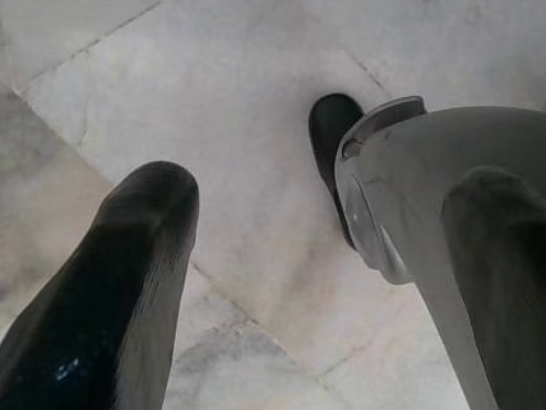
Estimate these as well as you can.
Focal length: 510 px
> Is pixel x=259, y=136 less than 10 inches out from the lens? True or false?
false
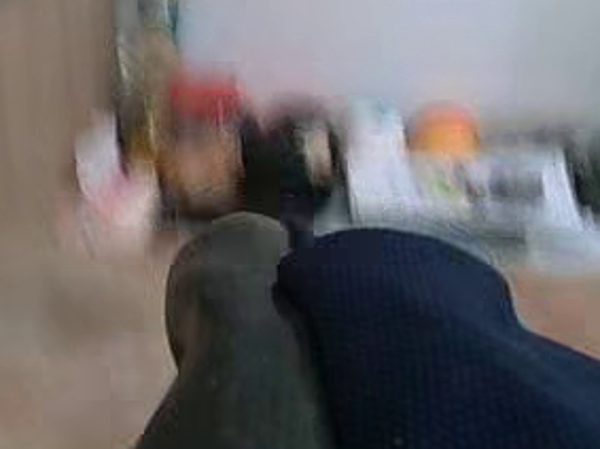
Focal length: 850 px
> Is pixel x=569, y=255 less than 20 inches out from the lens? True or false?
false
